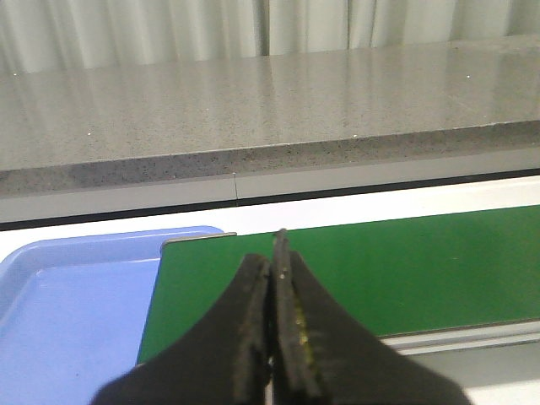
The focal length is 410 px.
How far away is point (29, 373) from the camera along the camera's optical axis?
37.6cm

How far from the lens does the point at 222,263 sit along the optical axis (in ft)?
1.30

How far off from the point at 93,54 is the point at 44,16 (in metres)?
0.14

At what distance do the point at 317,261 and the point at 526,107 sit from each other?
456mm

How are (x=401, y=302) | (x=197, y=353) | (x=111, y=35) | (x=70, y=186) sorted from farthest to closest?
(x=111, y=35)
(x=70, y=186)
(x=401, y=302)
(x=197, y=353)

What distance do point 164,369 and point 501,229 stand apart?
42.4cm

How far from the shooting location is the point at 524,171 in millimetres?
644

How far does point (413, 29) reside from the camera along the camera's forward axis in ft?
3.77

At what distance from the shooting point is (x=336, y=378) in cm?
6.3

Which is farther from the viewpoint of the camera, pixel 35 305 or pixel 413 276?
pixel 35 305

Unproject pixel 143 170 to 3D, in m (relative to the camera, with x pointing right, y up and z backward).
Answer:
(-0.177, 0.018, -0.576)

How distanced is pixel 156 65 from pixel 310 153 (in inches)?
27.04

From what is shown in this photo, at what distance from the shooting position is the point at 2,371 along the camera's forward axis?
1.240 feet

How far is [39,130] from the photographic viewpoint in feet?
2.27

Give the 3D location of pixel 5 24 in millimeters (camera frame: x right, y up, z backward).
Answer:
(-659, 394, -1033)

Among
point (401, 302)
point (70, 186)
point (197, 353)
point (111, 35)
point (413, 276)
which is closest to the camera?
point (197, 353)

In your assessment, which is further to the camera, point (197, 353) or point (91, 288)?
point (91, 288)

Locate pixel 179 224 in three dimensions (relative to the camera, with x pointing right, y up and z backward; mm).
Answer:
(-129, -57, -585)

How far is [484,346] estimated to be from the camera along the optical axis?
327 millimetres

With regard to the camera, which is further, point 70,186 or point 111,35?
point 111,35

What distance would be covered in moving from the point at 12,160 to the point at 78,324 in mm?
287

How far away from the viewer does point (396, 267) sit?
37.5 cm

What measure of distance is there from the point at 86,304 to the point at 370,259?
30.4 centimetres
